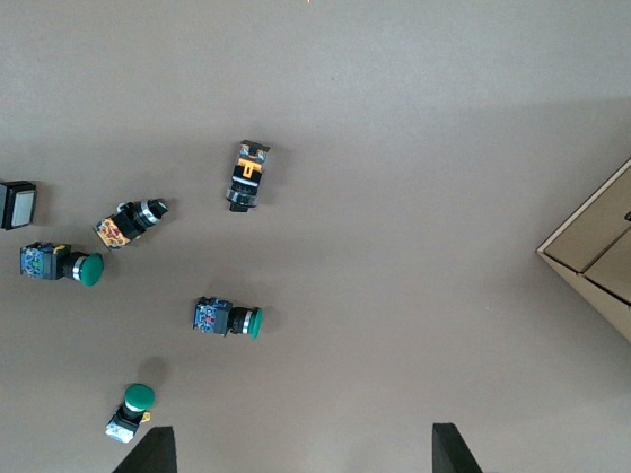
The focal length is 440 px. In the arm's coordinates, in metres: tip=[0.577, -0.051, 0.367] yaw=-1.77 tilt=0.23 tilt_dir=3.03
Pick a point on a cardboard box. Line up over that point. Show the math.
Cardboard box: pixel (622, 248)
Where the gripper would land: (313, 218)
Offset right in the picture ≈ 0.304 m
Offset up in the picture ≈ -0.014 m
Picture right, in the arm's axes = (cos(yaw), sin(yaw)) = (cos(-1.77), sin(-1.77)) = (-0.198, -0.980)
Picture up, in the arm's axes = (-sin(yaw), cos(yaw)) = (0.980, -0.198)
Move = offset right * picture right + offset up * picture up = 0.304 * (-0.198, -0.980) + (-0.014) * (0.980, -0.198) = (-0.074, -0.295) m
Goal = tip + move = (0.577, -0.051) + (-0.074, -0.295) = (0.503, -0.346) m
Distance to move = sqrt((-0.074)^2 + (-0.295)^2) = 0.304 m
Lined up before the move (within 0.02 m)? 0.304 >= 0.02, so no
